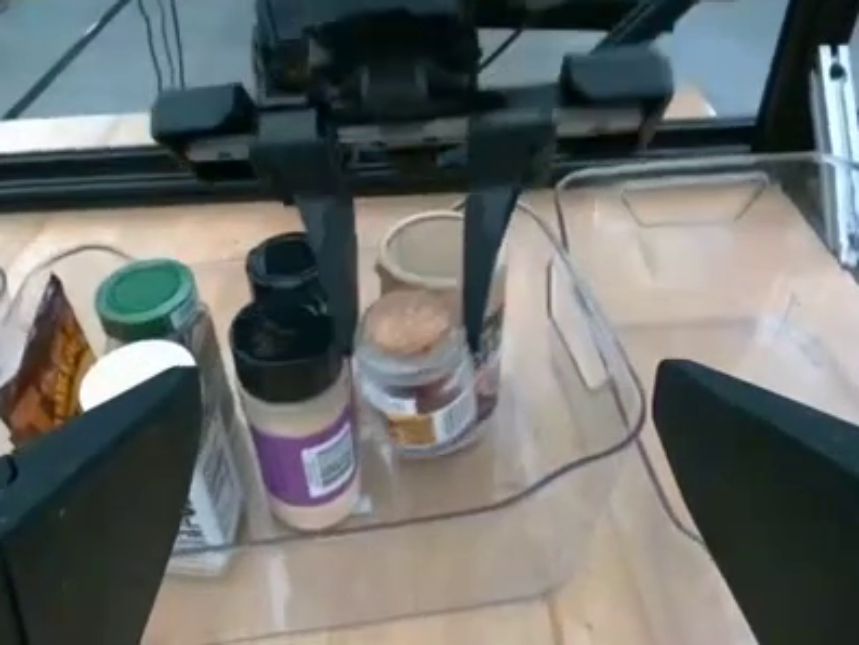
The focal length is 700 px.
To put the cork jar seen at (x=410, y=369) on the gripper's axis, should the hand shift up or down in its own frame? down
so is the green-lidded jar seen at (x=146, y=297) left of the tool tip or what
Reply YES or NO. YES
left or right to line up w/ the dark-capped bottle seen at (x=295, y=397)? left
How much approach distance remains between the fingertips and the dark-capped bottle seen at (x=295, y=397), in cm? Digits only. 14.5
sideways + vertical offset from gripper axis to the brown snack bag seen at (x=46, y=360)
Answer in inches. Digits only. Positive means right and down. (-5.3, 2.9)
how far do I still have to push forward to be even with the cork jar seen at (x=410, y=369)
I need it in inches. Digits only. 4.3
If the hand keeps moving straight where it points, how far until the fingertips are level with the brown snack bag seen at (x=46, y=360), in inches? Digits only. 5.8
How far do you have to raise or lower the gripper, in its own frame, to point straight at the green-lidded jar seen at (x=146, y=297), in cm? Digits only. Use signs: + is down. 6.4
